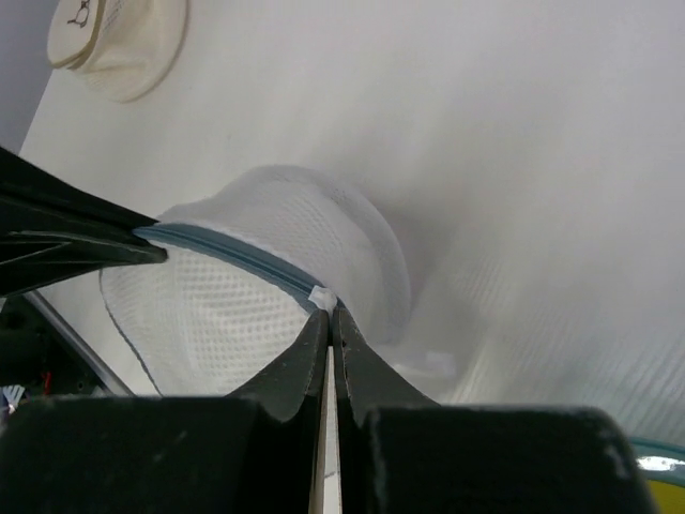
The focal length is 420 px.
Query: What's the distance from my viewpoint to the spot at pixel (x=629, y=116), in mm? Number only.
Result: 257
Query: I'm trying to figure out if the spot at pixel (x=644, y=73) or the spot at pixel (x=121, y=470) is closer to the camera. Which?
Result: spot at pixel (x=121, y=470)
Query: What's the camera depth reading for the spot at pixel (x=2, y=121), in mm? Number only.
Result: 601
Query: Tell me the distance from the viewpoint to the spot at pixel (x=272, y=248). Report lengths in mm. Number only.
Result: 174
Query: Which has the lower depth value, the spot at pixel (x=498, y=108) or the spot at pixel (x=228, y=238)?
Result: spot at pixel (x=228, y=238)
